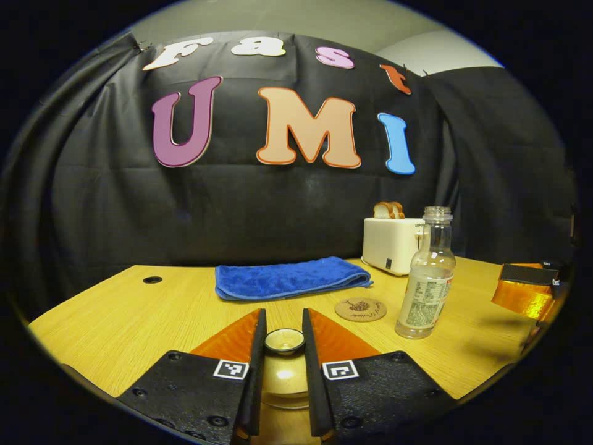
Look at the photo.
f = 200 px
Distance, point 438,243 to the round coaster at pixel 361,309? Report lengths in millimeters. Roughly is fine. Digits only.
185
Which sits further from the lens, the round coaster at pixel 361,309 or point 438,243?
round coaster at pixel 361,309
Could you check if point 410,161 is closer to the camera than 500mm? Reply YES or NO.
NO
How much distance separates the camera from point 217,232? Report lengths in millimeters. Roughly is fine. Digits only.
532
